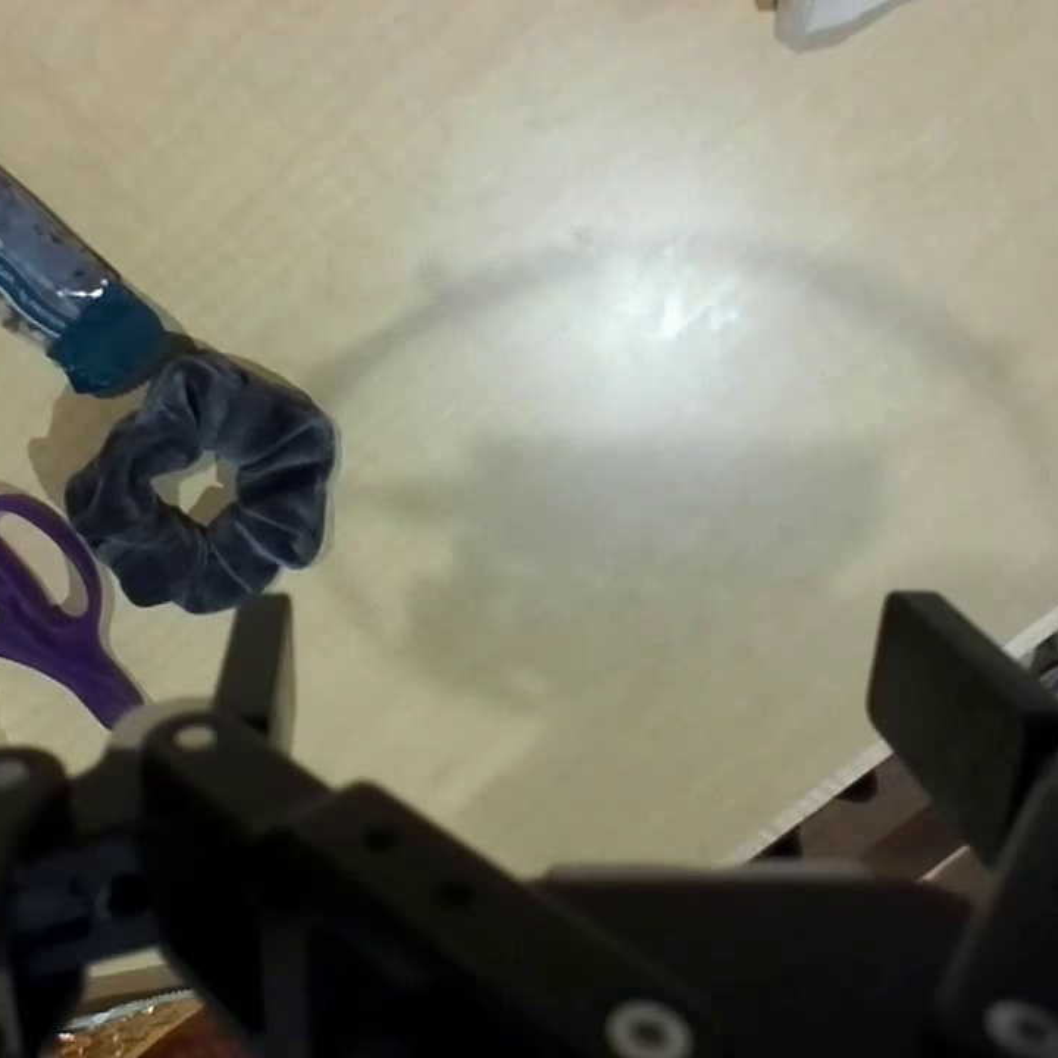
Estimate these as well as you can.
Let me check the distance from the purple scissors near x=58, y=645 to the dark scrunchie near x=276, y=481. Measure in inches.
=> 4.4in
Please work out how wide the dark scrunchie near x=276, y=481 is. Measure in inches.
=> 3.5in
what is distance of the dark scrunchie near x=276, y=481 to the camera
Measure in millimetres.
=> 401mm
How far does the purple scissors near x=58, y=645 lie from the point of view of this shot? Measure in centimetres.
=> 42.5cm
